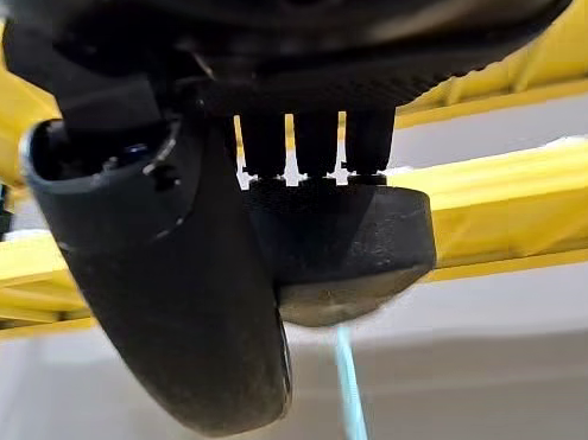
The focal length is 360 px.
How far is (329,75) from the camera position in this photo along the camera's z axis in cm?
6.1

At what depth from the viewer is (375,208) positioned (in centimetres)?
10.4

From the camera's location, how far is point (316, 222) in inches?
4.00

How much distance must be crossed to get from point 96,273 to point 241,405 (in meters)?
0.059

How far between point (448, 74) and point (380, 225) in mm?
49

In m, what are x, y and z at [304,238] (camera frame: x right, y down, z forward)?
(0.003, 0.005, 0.100)

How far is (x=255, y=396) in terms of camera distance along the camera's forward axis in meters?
0.105

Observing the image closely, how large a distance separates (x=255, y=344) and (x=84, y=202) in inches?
2.11

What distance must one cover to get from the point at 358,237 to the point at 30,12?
3.30 inches

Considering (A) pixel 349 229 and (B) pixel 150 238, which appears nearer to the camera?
(B) pixel 150 238

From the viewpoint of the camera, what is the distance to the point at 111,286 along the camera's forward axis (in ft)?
0.236

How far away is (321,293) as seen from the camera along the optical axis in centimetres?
10.1

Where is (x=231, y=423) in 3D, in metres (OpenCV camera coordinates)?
(-0.019, 0.062, 0.111)

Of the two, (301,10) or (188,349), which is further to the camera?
(188,349)

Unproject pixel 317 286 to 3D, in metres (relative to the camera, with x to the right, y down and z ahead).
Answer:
(0.006, 0.018, 0.098)

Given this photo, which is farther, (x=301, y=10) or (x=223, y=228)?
(x=223, y=228)

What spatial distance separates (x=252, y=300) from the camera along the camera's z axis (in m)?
0.086

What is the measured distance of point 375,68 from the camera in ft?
0.195

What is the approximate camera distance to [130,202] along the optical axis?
0.062m

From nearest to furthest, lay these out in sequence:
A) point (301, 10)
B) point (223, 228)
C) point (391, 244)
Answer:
1. point (301, 10)
2. point (223, 228)
3. point (391, 244)

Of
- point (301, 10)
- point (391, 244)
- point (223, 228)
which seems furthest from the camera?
point (391, 244)

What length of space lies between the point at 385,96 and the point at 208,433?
111 mm

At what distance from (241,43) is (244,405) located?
95mm
